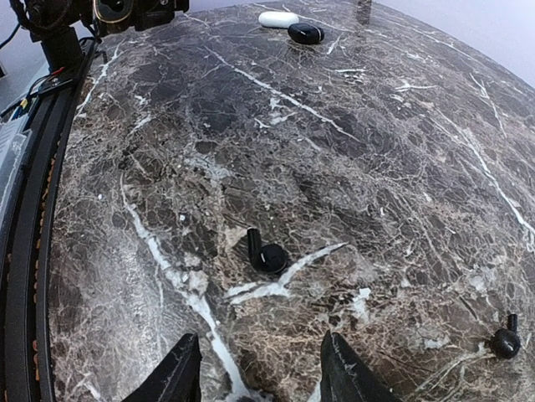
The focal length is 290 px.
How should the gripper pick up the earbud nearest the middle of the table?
Close the fingers gently around its stem or rounded body, using light force so it doesn't slip away or get damaged.
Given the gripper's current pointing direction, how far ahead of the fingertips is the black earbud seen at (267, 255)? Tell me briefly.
5.3 cm from the fingertips.
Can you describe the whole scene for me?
A dark, marbled tabletop with pale veins fills most of the view, with one black earbud near the middle and another at the lower right. A rounded black case and a white rounded object sit together near the far edge. Two black gripper fingers reach in from the bottom, and some robotic equipment and a dark rail are visible on the left.
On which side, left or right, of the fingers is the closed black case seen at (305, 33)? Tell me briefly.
Right, no doubt.
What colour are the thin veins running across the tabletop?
The veins are white to pale grey.
